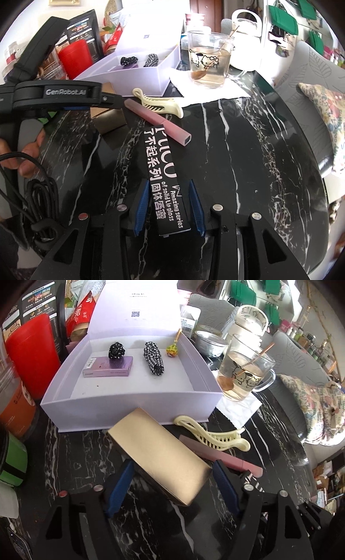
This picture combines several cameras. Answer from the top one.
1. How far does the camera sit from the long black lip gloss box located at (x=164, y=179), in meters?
Approximately 0.115m.
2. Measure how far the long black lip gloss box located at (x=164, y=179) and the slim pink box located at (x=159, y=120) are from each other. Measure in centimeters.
Looks like 8.3cm.
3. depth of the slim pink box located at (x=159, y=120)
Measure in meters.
It's roughly 0.170m from the lens.
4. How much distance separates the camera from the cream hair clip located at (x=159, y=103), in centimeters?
Close to 18.2cm.
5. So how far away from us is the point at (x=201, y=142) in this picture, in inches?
About 6.3in.
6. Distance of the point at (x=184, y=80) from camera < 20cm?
No.
